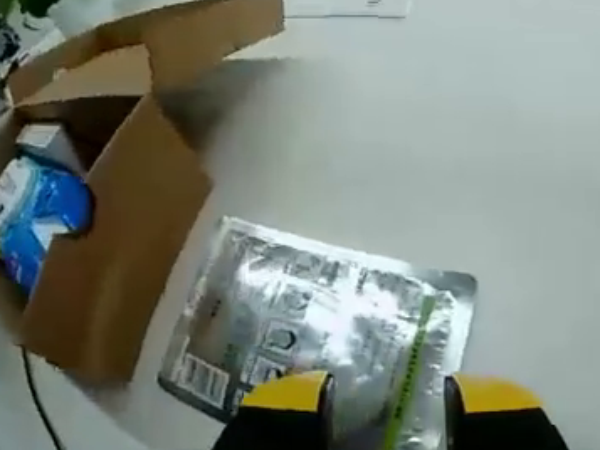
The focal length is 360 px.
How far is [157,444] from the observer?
0.571ft

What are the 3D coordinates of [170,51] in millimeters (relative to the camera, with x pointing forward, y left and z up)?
(172, 77, 94)

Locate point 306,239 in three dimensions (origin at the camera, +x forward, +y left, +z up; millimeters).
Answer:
(212, -4, -8)

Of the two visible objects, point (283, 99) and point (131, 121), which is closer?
point (131, 121)

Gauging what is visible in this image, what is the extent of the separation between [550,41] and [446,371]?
317mm

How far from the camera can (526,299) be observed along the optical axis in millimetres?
156

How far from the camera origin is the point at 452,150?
0.213 metres

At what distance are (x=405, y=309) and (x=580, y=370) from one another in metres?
0.102

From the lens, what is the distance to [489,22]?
0.275 m

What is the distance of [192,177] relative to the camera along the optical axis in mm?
224

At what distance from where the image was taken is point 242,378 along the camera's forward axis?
0.595 ft

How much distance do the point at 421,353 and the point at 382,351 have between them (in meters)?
0.020

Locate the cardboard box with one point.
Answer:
(108,235)

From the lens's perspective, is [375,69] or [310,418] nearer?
[310,418]

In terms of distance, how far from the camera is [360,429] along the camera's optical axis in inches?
5.99

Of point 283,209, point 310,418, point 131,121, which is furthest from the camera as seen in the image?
point 283,209

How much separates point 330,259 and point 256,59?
23.1 centimetres

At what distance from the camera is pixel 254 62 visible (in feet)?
1.059

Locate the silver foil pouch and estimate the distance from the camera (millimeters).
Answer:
[318, 328], 184 millimeters
